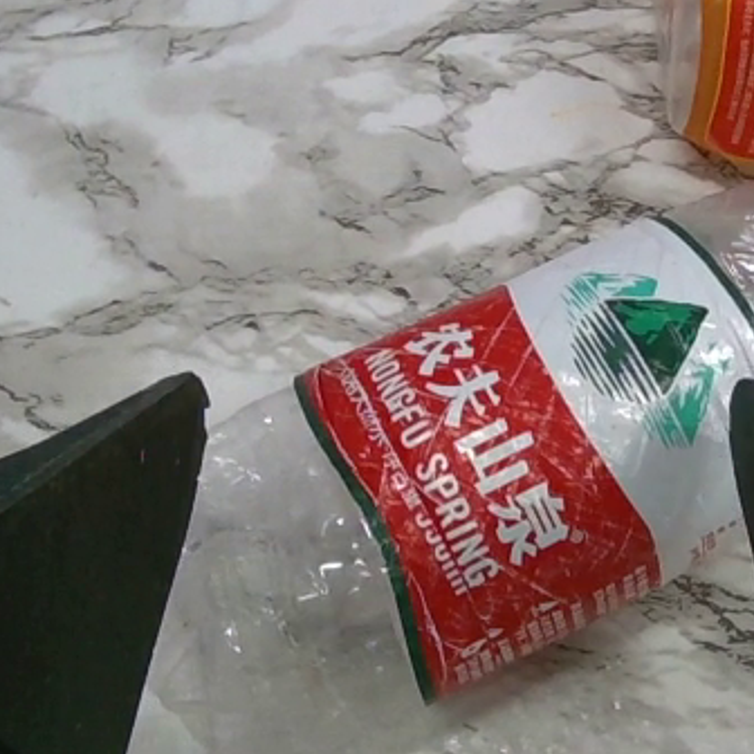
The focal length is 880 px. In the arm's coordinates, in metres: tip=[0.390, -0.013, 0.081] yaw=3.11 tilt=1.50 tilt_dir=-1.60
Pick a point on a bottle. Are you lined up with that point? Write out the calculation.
Bottle: pixel (470, 485)
Where the gripper would land if lowered vertically: (469, 426)
Error right in the image ≈ 0.000 m
Error up in the image ≈ -0.011 m
Image right, in the arm's axes = (cos(yaw), sin(yaw)) = (cos(3.11), sin(3.11)) = (-1.000, 0.032)
Image up, in the arm's axes = (-sin(yaw), cos(yaw)) = (-0.032, -1.000)
Move = error right × image right + error up × image up = 0.000 × (-1.000, 0.032) + (-0.011) × (-0.032, -1.000) = (0.000, 0.011) m
Target = tip + move = (0.390, -0.013) + (0.000, 0.011) = (0.390, -0.002) m
Distance to move = √(0.000² + 0.011²) = 0.011 m
Lined up (within 0.02 m)? 0.011 < 0.02, so yes
